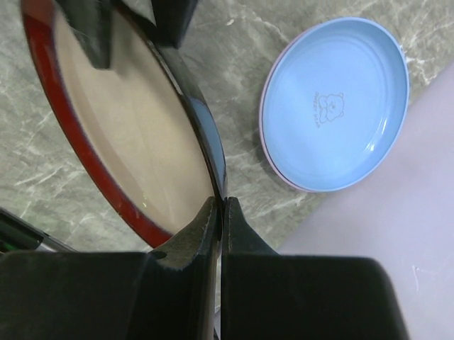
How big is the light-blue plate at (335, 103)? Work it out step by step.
True size: about 19.7 cm
Edges: (305, 189), (362, 18)
Size in the image = sqrt((362 - 305)^2 + (189 - 18)^2) = 180 px
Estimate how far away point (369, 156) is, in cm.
37.0
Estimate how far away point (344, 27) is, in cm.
30.2
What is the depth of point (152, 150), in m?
0.189
